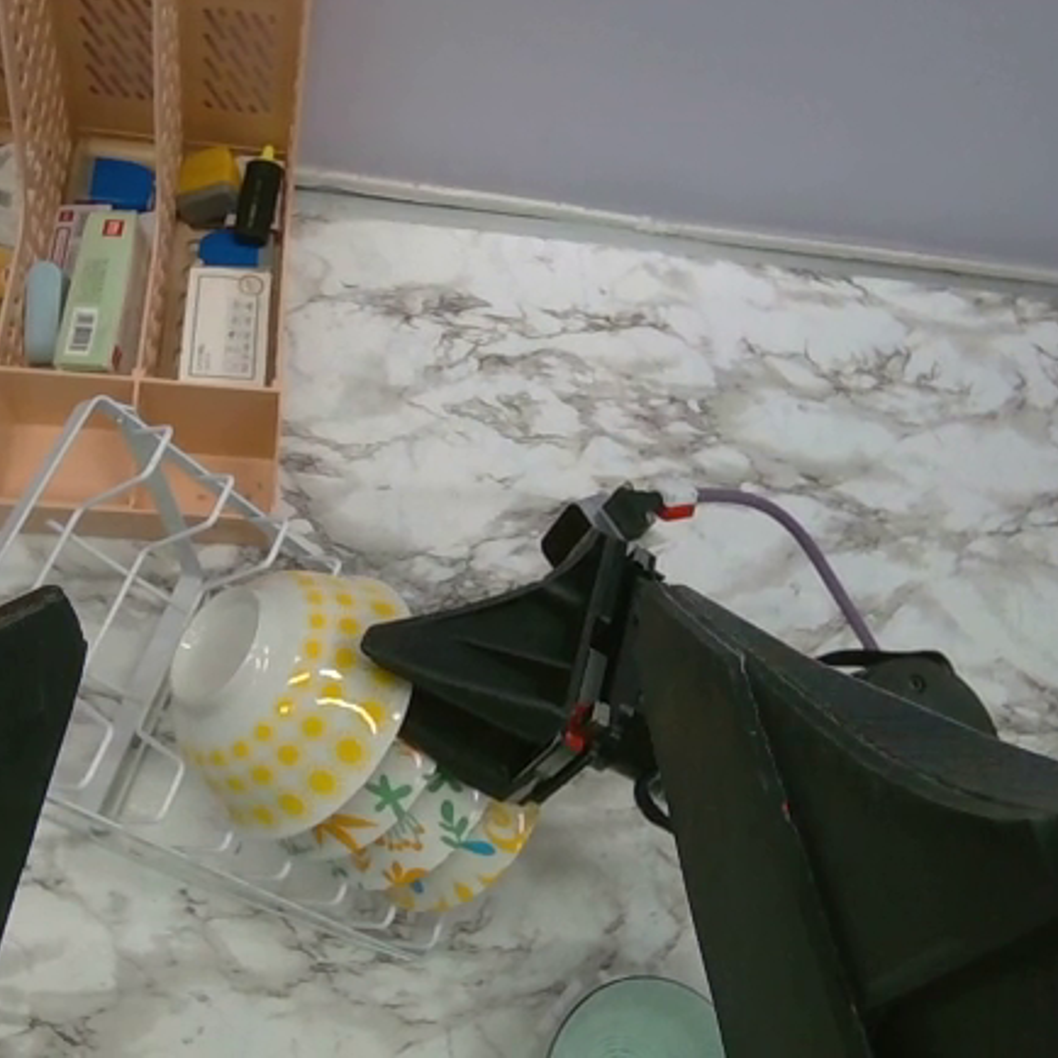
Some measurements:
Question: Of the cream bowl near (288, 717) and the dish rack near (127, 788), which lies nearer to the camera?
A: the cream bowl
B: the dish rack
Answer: A: the cream bowl

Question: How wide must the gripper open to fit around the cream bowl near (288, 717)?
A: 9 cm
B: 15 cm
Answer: A: 9 cm

